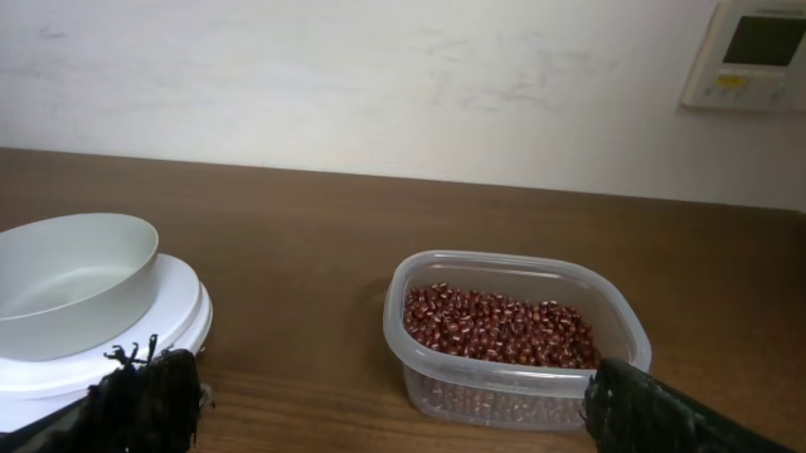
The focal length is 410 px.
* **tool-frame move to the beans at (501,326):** right by 0.070m / down by 0.109m / forward by 0.156m
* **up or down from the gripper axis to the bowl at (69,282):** down
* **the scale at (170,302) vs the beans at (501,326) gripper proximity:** the beans
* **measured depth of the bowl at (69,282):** 0.309m
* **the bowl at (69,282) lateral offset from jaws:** left by 0.253m
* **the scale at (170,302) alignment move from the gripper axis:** left by 0.171m / down by 0.106m
